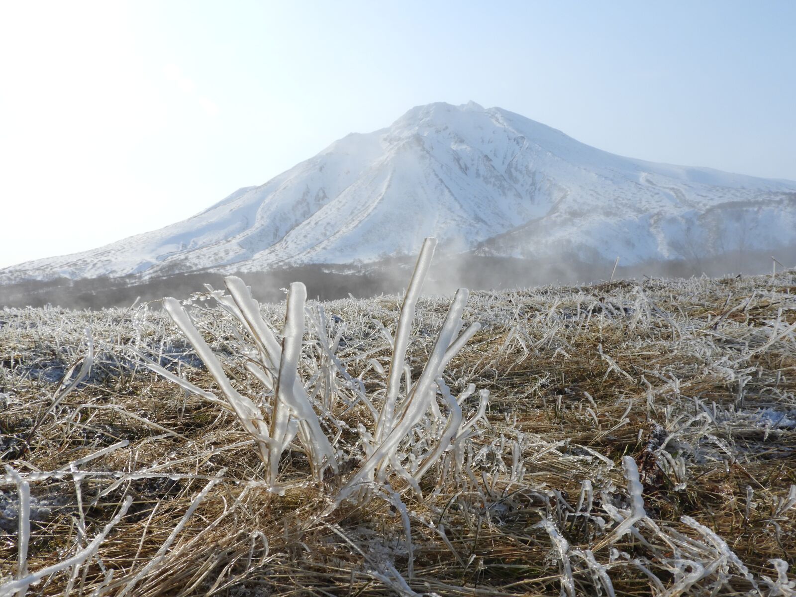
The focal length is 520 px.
**distance camera the clump of icy stalks seen at (295,413)
(in mm) A rough figure will do. Leave out the unit.**
478

**distance camera the ice-encased stem seen at (404,338)
(in mm) A rough figure will do. Leave out the unit.**
482

**distance camera the point at (361,504)
(in mm) A rough figure will do. Leave out the unit.**
517

**distance camera the point at (320,471)
(in mm) A rough figure will do. Leave out the unit.**
531

**distance camera the point at (317,491)
(in mm) A rough figure will do. Leave out the unit.**
542

**Calculate the distance from the ice-encased stem seen at (404,338) to the clump of icy stalks seen at (295,413). (in mm) A rough figure will do. Leave out the unit.**
122

